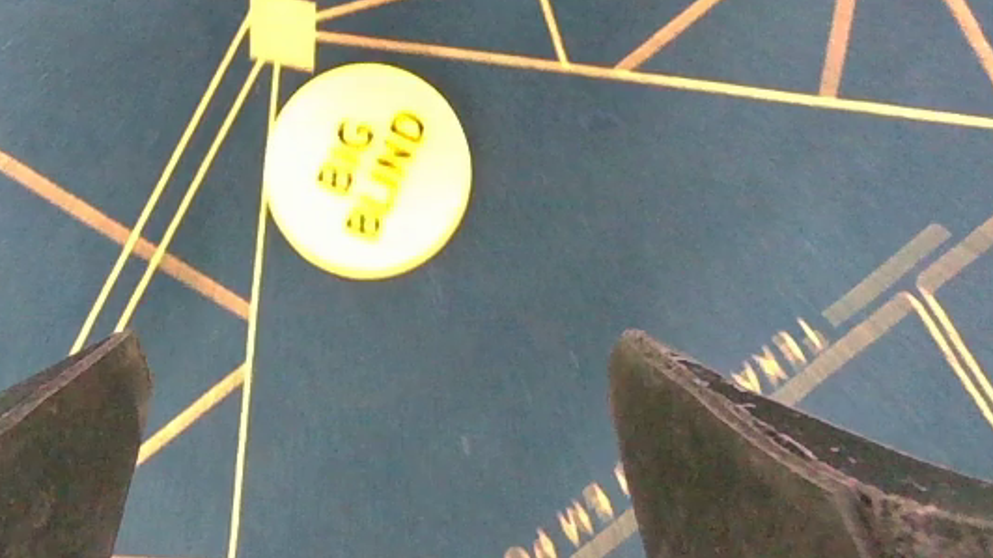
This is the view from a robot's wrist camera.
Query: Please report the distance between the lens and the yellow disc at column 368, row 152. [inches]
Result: 7.8 inches.
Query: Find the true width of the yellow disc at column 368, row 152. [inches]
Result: 2.0 inches.
